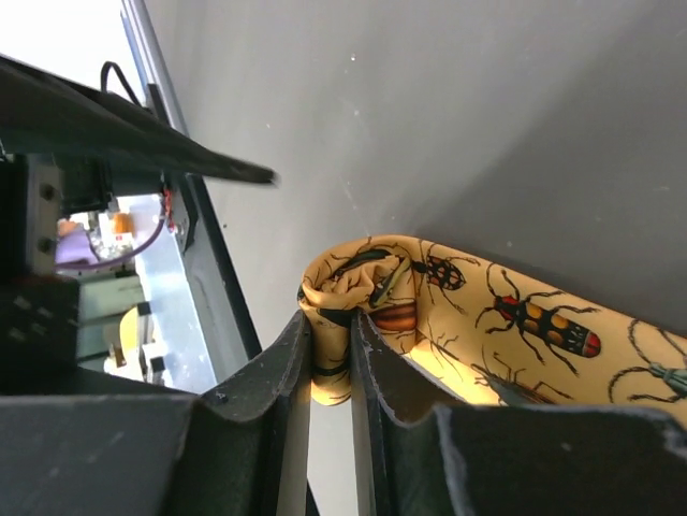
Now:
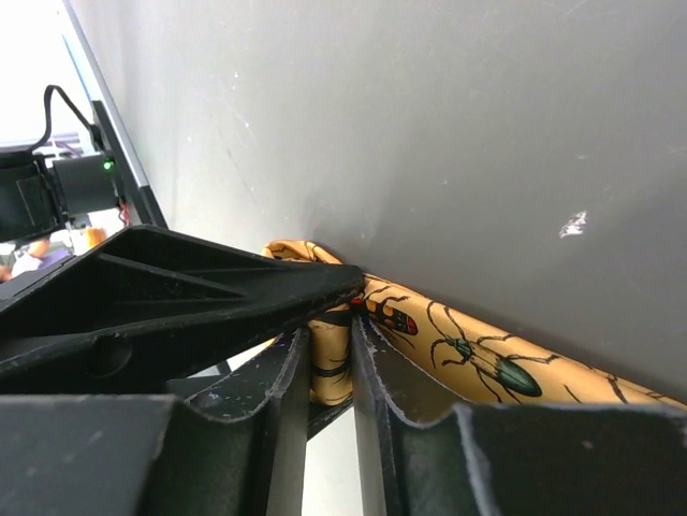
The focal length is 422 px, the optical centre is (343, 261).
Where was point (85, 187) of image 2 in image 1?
[134, 170]
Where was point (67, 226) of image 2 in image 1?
[109, 206]
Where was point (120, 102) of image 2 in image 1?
[181, 88]
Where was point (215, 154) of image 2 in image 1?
[302, 143]
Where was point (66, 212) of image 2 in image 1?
[109, 192]
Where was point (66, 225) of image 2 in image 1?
[108, 205]
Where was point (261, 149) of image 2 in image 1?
[372, 140]
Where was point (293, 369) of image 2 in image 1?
on the gripper
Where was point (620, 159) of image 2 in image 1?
out of view
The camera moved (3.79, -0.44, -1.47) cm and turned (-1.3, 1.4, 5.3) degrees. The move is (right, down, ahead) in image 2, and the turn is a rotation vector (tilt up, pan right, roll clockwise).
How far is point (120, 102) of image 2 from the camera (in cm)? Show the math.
Same point in image 1: (181, 88)
Lens distortion: small
Corrected for the turn = (181, 88) rotated by (1.3, -1.4, -5.3) degrees = (151, 91)
Disparity in x = 151 - 120 = 31 px
Pixels from centre = 151 - 343 = -192 px
Depth = (focal length * move right - pixels from centre * move ahead) / disparity = (422 * 3.79 - (-192) * (-1.47)) / 31 = (1599.38 - 282.24) / 31 = 1317.14 / 31 = 42.5 cm
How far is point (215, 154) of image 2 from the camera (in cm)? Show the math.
Same point in image 1: (302, 143)
Lens distortion: small
Corrected for the turn = (302, 143) rotated by (1.3, -1.4, -5.3) degrees = (280, 137)
Disparity in x = 280 - 215 = 65 px
Pixels from centre = 280 - 343 = -63 px
Depth = (focal length * move right - pixels from centre * move ahead) / disparity = (422 * 3.79 - (-63) * (-1.47)) / 65 = (1599.38 - 92.61) / 65 = 1506.77 / 65 = 23.2 cm
